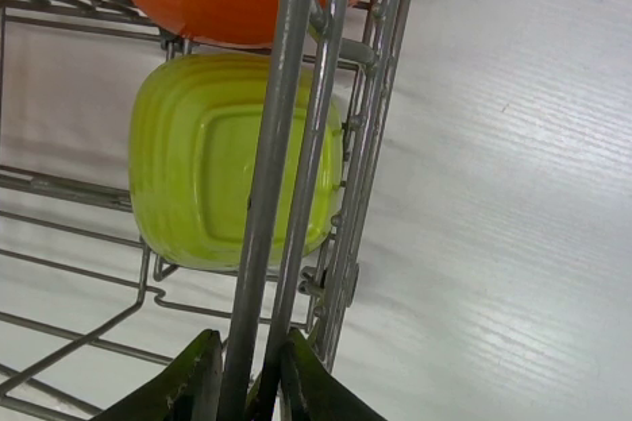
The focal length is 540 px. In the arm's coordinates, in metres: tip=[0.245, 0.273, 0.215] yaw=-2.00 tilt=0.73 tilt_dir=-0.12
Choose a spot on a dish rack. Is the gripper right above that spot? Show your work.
Dish rack: at (273, 145)
Where the gripper would land: (342, 246)
Offset right in the image ≈ 0.017 m, ignoring height (the point only appears left of the landing spot because of the viewpoint)
Offset up in the image ≈ 0.051 m
Image right, in the arm's axes = (cos(yaw), sin(yaw)) = (cos(-2.00), sin(-2.00)) = (-0.416, -0.909)
Image up, in the arm's axes = (-sin(yaw), cos(yaw)) = (0.909, -0.416)
Move = offset right × image right + offset up × image up = 0.017 × (-0.416, -0.909) + 0.051 × (0.909, -0.416) = (0.039, -0.037) m
Target = tip + move = (0.245, 0.273) + (0.039, -0.037) = (0.284, 0.236) m
Length of the move = √(0.039² + (-0.037)²) = 0.054 m
Lined up (within 0.02 m)? 0.054 ≥ 0.02, so no
